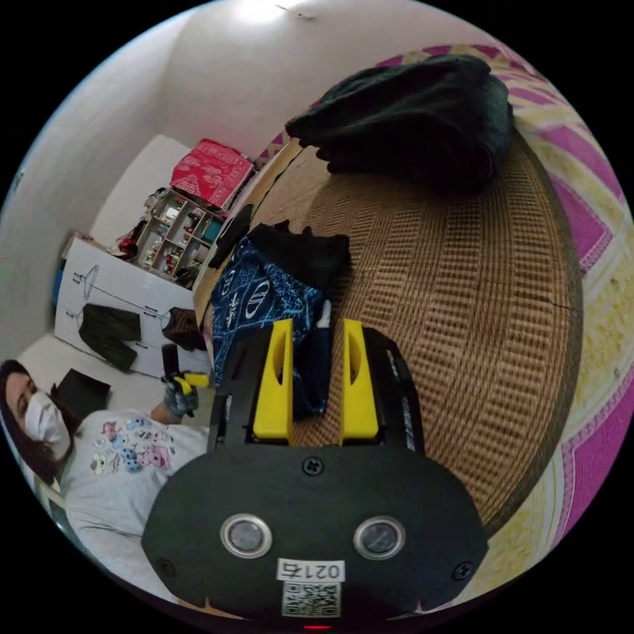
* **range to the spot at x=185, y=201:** 1940 millimetres.
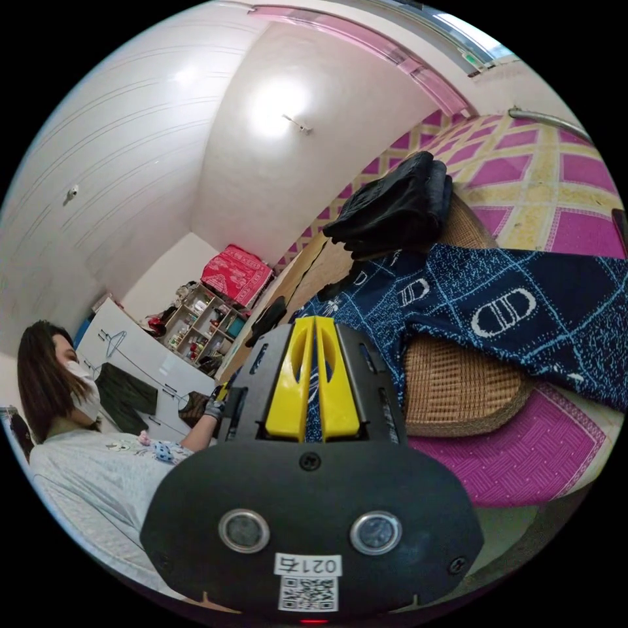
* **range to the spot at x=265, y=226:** 2467 millimetres.
